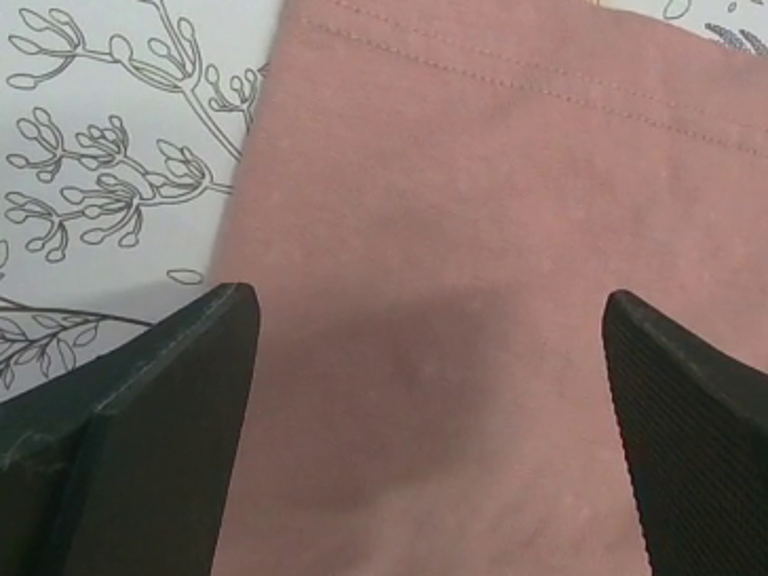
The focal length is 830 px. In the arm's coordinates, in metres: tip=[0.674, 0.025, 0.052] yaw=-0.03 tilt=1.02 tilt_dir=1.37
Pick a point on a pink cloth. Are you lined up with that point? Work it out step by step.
Pink cloth: pixel (482, 150)
Where the gripper would land if lowered vertically: (387, 305)
Gap right in the picture ≈ 0.021 m
Gap up in the picture ≈ 0.034 m
Picture right, in the arm's axes = (cos(yaw), sin(yaw)) = (cos(-0.03), sin(-0.03)) = (1.000, -0.030)
Picture up, in the arm's axes = (-sin(yaw), cos(yaw)) = (0.030, 1.000)
Move = gap right * picture right + gap up * picture up = 0.021 * (1.000, -0.030) + 0.034 * (0.030, 1.000) = (0.022, 0.033) m
Target = tip + move = (0.674, 0.025) + (0.022, 0.033) = (0.696, 0.058) m
Distance to move = sqrt(0.022^2 + 0.033^2) = 0.040 m
Lined up (within 0.02 m)? 0.040 >= 0.02, so no
